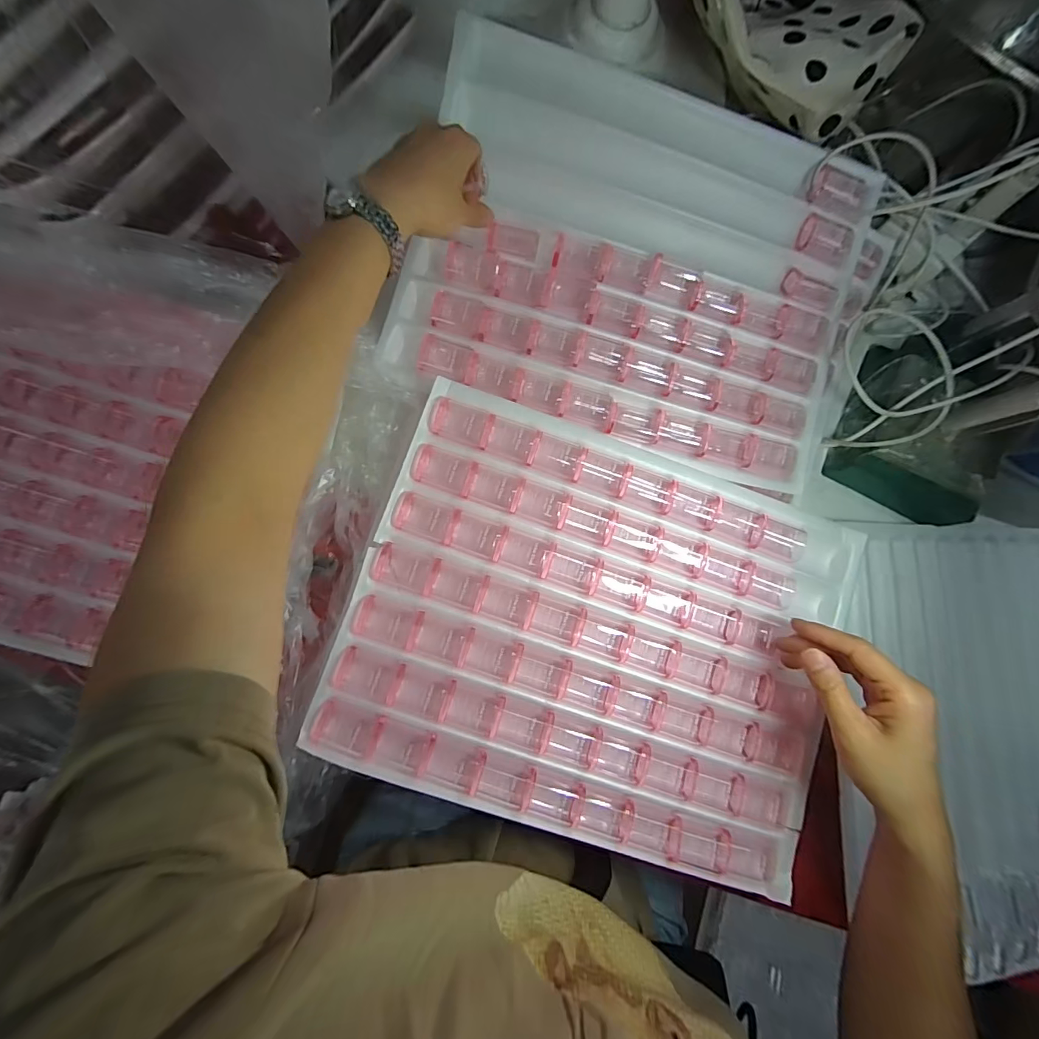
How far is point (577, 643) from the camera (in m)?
0.34
